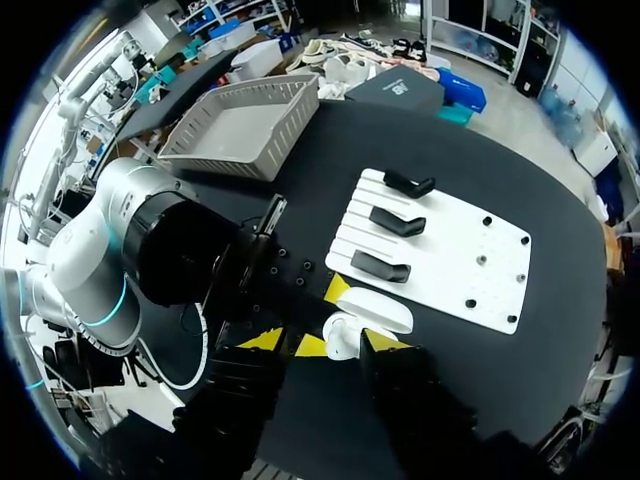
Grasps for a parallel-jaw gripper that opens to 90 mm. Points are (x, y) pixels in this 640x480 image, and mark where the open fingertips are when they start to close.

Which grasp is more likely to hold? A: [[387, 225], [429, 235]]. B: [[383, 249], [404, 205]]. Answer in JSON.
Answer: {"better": "B", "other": "finger_hits_object"}

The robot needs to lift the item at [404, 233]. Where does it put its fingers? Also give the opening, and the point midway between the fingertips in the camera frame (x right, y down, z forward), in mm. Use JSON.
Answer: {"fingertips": [[390, 241], [399, 212]], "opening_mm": 43, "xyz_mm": [90, -32, 258]}

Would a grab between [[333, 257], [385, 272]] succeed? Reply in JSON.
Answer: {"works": false, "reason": "finger_hits_object"}

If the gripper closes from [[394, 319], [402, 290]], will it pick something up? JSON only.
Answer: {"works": false, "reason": "misses"}

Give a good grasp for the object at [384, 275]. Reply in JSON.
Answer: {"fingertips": [[373, 286], [384, 253]]}

